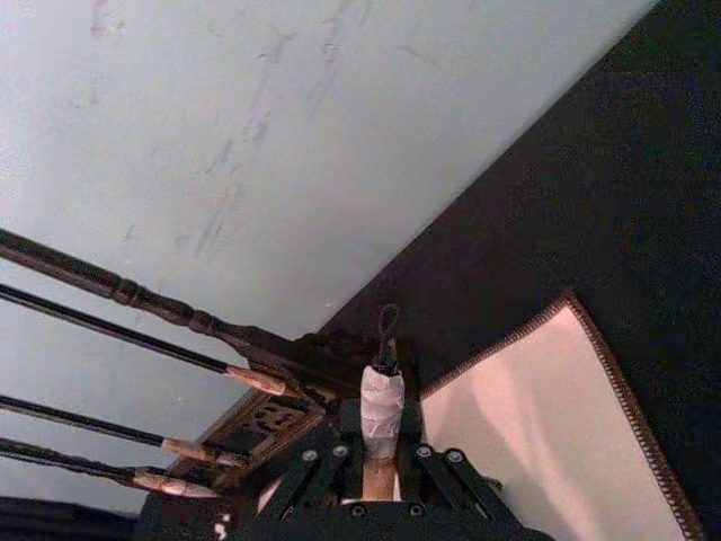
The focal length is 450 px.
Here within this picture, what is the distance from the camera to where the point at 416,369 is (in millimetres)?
331

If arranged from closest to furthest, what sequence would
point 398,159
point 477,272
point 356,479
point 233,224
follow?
point 356,479 < point 477,272 < point 398,159 < point 233,224

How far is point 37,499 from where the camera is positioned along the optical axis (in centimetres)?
86.9

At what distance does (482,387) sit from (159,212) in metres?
0.304

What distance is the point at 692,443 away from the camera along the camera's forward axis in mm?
174

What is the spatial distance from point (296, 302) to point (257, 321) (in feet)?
0.186

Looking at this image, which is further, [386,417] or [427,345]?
[427,345]

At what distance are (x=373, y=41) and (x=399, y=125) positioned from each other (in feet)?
0.212

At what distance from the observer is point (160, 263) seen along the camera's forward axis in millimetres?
433

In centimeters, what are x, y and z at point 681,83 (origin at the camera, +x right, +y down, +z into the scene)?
(17.8, -10.3, 24.2)

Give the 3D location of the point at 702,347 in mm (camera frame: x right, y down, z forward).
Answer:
(144, 32, 184)

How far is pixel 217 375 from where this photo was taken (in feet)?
1.894

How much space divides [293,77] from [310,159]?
66 mm

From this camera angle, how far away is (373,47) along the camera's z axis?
0.298m

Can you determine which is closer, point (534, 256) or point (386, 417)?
point (386, 417)

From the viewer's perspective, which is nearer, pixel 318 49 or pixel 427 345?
pixel 318 49

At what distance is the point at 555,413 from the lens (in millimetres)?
224

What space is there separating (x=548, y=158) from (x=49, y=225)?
421 mm

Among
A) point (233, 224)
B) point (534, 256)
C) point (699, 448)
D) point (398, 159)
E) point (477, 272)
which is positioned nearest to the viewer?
point (699, 448)

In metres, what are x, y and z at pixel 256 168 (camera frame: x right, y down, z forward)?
(-0.083, -0.083, 0.361)

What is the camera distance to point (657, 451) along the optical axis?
178 mm

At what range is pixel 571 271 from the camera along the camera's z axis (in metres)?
0.253

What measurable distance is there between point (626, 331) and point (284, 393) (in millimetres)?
191
